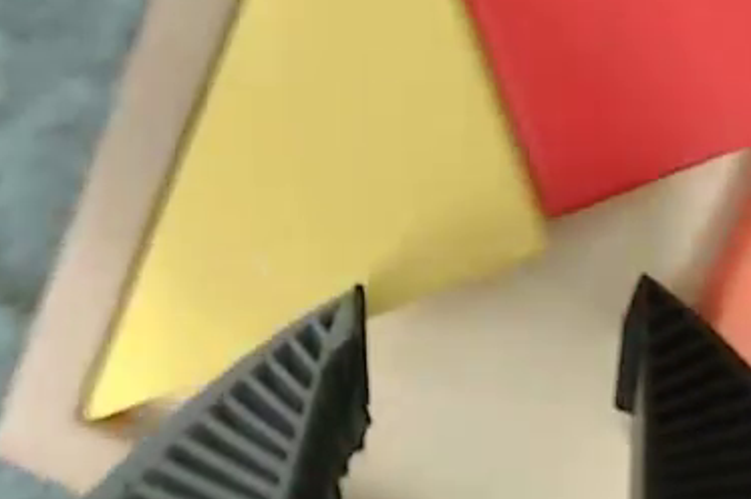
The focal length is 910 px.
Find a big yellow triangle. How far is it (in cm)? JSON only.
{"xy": [351, 155], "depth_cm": 11.4}
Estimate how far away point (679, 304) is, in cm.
10.8
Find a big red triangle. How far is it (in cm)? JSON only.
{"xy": [681, 5], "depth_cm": 10.8}
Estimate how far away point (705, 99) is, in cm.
11.0
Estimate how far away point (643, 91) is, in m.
0.11
